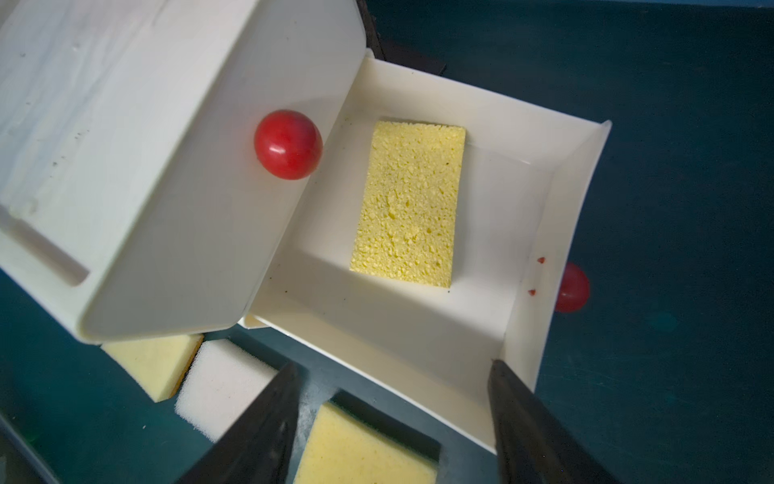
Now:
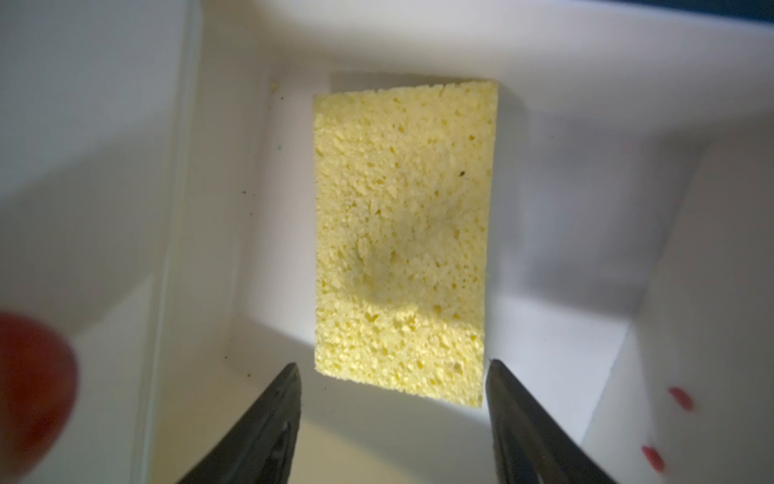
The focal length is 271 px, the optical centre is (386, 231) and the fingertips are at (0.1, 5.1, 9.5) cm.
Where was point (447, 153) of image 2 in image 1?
[440, 154]
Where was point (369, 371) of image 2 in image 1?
[385, 268]
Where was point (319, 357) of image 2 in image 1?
[353, 259]
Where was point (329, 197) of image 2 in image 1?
[376, 169]
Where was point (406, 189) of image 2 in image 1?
[418, 169]
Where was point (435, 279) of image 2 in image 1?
[429, 214]
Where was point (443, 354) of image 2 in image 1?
[430, 256]
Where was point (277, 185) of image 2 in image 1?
[338, 170]
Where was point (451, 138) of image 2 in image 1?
[443, 148]
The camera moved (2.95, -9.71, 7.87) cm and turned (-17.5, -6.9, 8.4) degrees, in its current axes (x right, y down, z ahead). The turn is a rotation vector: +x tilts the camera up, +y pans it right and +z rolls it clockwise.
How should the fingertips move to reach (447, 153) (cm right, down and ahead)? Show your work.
In image 1: (440, 154)
Lens distortion: small
Corrected for the turn = (440, 154) rotated by (17.5, 6.9, -8.4) degrees = (466, 36)
Shift in y = 36 - 153 = -117 px
Pixels from centre = 36 - 231 = -195 px
Depth = (focal length · move down - pixels from centre · move ahead) / shift = (271 · (-9.71) - (-195) · 7.87) / (-117) = (-2631.41 - (-1534.65)) / (-117) = -1096.76 / (-117) = 9.4 cm
Right of the camera ≈ 2.1 cm
Down from the camera ≈ -2.5 cm
From the fingertips = (right, down, depth) - fingertips = (2.1, -2.5, 9.4) - (0.1, 5.1, 9.5) = (2.0, -7.6, -0.1) cm
If I closed now, would that point be between the fingertips? no
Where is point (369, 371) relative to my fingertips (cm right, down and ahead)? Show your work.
In image 1: (385, 268)
Lens distortion: small
Corrected for the turn = (385, 268) rotated by (17.5, 6.9, -8.4) degrees = (417, 182)
Shift in y = 182 - 371 = -189 px
Pixels from centre = 182 - 231 = -49 px
Depth = (focal length · move down - pixels from centre · move ahead) / shift = (271 · (-9.71) - (-49) · 7.87) / (-189) = (-2631.41 - (-385.63)) / (-189) = -2245.78 / (-189) = 11.9 cm
Right of the camera ≈ -0.8 cm
Down from the camera ≈ 5.7 cm
From the fingertips = (right, down, depth) - fingertips = (-0.8, 5.7, 11.9) - (0.1, 5.1, 9.5) = (-0.9, 0.6, 2.4) cm
If I closed now, would that point be between the fingertips? no
